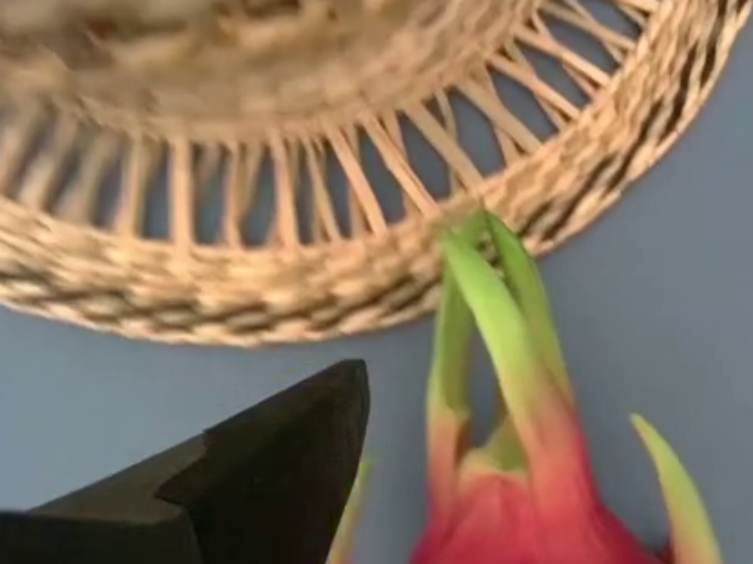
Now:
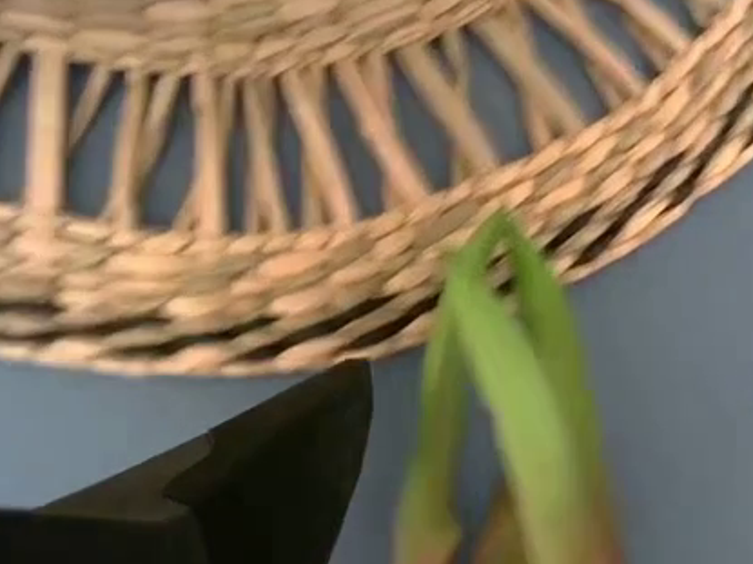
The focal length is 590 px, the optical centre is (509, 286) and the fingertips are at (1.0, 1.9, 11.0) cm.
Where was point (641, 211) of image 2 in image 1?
[585, 198]
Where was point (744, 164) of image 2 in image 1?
[659, 157]
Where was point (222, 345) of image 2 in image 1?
[303, 319]
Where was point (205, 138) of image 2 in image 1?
[281, 183]
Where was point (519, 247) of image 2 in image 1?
[497, 229]
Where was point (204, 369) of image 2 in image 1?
[293, 336]
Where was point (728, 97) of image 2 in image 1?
[642, 110]
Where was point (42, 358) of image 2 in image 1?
[191, 338]
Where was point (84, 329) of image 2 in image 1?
[214, 317]
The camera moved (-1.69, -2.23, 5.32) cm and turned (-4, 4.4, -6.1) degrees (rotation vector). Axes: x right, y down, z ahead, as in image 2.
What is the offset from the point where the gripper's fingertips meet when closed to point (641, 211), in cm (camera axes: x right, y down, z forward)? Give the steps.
Match in image 1: (585, 198)
Lens distortion: small
Corrected for the turn = (585, 198) rotated by (4, -4.4, 6.1) degrees = (551, 163)
Parallax in x = 551 − 641 = -90 px
Pixels from centre = 551 − 509 = 42 px
Depth = (focal length × move right − pixels from centre × move ahead) / parallax = (590 × (-1.69) − 42 × 5.32) / (-90) = (-997.1 − 223.44) / (-90) = -1220.54 / (-90) = 13.6 cm
Right of the camera = (x − centre x) × depth / focal length = (641 − 509) × 13.6 / 590 = 3.0 cm
Down from the camera = (y − centre y) × depth / focal length = (211 − 286) × 13.6 / 590 = -1.7 cm
From the fingertips = (right, down, depth) − fingertips = (3.0, -1.7, 13.6) − (1.0, 1.9, 11.0) = (2.0, -3.6, 2.6) cm
Is that point where the fingertips would close? no
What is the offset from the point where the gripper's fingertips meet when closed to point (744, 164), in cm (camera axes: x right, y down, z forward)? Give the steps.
Match in image 1: (659, 157)
Lens distortion: small
Corrected for the turn = (659, 157) rotated by (4, -4.4, 6.1) degrees = (629, 130)
Parallax in x = 629 − 744 = -115 px
Pixels from centre = 629 − 509 = 120 px
Depth = (focal length × move right − pixels from centre × move ahead) / parallax = (590 × (-1.69) − 120 × 5.32) / (-115) = (-997.1 − 638.4) / (-115) = -1635.5 / (-115) = 14.2 cm
Right of the camera = (x − centre x) × depth / focal length = (744 − 509) × 14.2 / 590 = 5.7 cm
Down from the camera = (y − centre y) × depth / focal length = (164 − 286) × 14.2 / 590 = -2.9 cm
From the fingertips = (right, down, depth) − fingertips = (5.7, -2.9, 14.2) − (1.0, 1.9, 11.0) = (4.7, -4.8, 3.2) cm
Is that point where the fingertips would close? no
